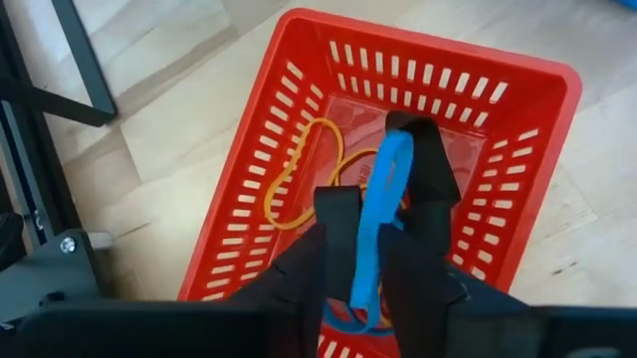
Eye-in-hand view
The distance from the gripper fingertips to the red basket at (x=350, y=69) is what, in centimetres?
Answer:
9 centimetres
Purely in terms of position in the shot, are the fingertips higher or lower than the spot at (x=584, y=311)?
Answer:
higher
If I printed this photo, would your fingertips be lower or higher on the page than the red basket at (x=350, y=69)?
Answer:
lower
